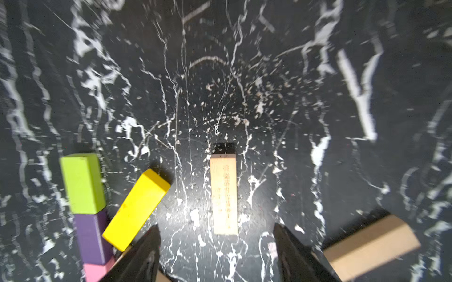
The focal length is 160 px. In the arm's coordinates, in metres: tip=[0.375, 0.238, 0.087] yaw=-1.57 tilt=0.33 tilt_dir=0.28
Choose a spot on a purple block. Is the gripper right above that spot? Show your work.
Purple block: at (96, 250)
Going straight down, the gripper lands at: (225, 192)
Error right in the image ≈ -0.141 m
Error up in the image ≈ -0.072 m
Image right, in the arm's axes = (cos(yaw), sin(yaw)) = (cos(-1.57), sin(-1.57)) = (0.001, -1.000)
Image up, in the arm's axes = (-sin(yaw), cos(yaw)) = (1.000, 0.001)
Move = error right * image right + error up * image up = -0.141 * (0.001, -1.000) + (-0.072) * (1.000, 0.001) = (-0.072, 0.141) m
Goal = tip + move = (0.375, 0.238) + (-0.072, 0.141) = (0.303, 0.379) m
Length of the move = sqrt((-0.072)^2 + 0.141^2) = 0.158 m
Lined up (within 0.02 m)? 0.158 >= 0.02, so no
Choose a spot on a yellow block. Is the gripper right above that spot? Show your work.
Yellow block: at (146, 194)
Going straight down, the gripper lands at: (225, 192)
Error right in the image ≈ -0.077 m
Error up in the image ≈ -0.006 m
Image right, in the arm's axes = (cos(yaw), sin(yaw)) = (cos(-1.57), sin(-1.57)) = (0.001, -1.000)
Image up, in the arm's axes = (-sin(yaw), cos(yaw)) = (1.000, 0.001)
Move = error right * image right + error up * image up = -0.077 * (0.001, -1.000) + (-0.006) * (1.000, 0.001) = (-0.006, 0.077) m
Goal = tip + move = (0.375, 0.238) + (-0.006, 0.077) = (0.369, 0.315) m
Length of the move = sqrt((-0.006)^2 + 0.077^2) = 0.077 m
Lined up (within 0.02 m)? 0.077 >= 0.02, so no
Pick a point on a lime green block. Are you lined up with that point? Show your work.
Lime green block: at (80, 167)
Going straight down, the gripper lands at: (225, 192)
Error right in the image ≈ -0.144 m
Error up in the image ≈ 0.017 m
Image right, in the arm's axes = (cos(yaw), sin(yaw)) = (cos(-1.57), sin(-1.57)) = (0.001, -1.000)
Image up, in the arm's axes = (-sin(yaw), cos(yaw)) = (1.000, 0.001)
Move = error right * image right + error up * image up = -0.144 * (0.001, -1.000) + 0.017 * (1.000, 0.001) = (0.017, 0.144) m
Goal = tip + move = (0.375, 0.238) + (0.017, 0.144) = (0.392, 0.382) m
Length of the move = sqrt(0.017^2 + 0.144^2) = 0.145 m
Lined up (within 0.02 m)? 0.145 >= 0.02, so no
